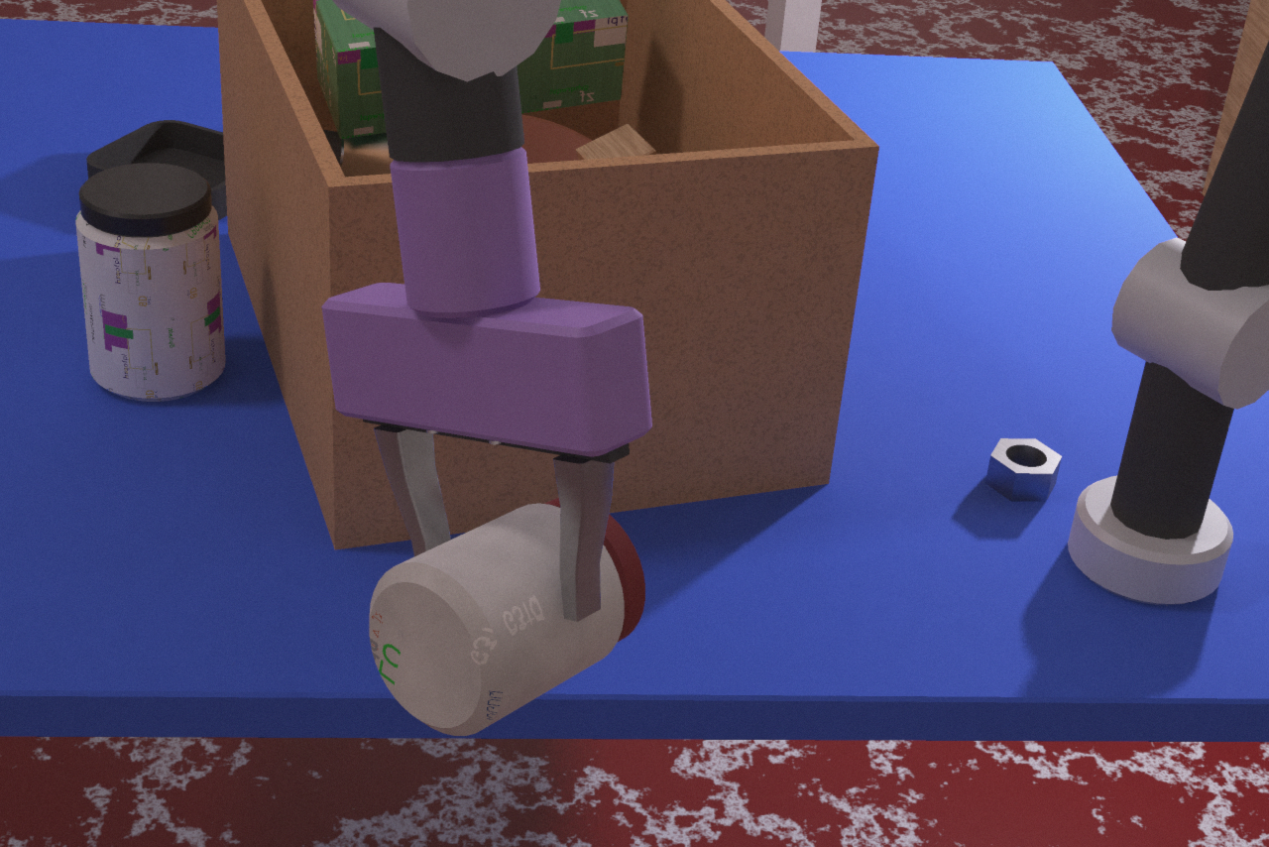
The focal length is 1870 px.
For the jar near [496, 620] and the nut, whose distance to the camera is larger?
The nut.
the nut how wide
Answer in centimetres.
About 4.0 cm.
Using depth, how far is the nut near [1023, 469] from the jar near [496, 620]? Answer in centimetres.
About 49.9 cm.
